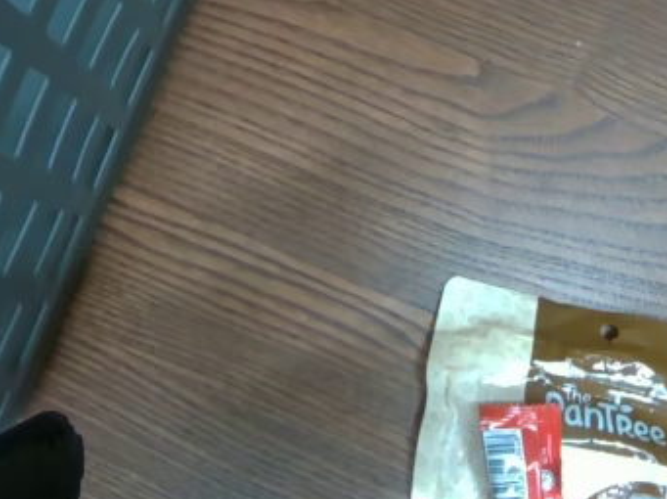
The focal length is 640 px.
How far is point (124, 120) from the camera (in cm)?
27.0
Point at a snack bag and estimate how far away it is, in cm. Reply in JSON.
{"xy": [654, 386], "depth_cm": 27.7}
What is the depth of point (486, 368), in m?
0.278
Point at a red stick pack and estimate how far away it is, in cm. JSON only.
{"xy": [519, 427], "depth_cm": 26.0}
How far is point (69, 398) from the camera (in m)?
0.286
